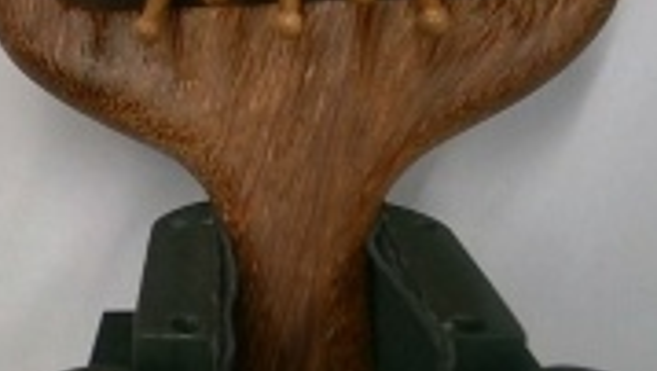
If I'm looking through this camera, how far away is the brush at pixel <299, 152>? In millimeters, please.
approximately 75 mm

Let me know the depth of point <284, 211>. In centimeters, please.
approximately 7.5 cm

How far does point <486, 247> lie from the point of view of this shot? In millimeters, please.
approximately 115 mm

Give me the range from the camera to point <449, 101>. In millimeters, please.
approximately 77 mm

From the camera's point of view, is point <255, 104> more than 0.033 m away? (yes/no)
yes

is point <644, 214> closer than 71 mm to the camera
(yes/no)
no

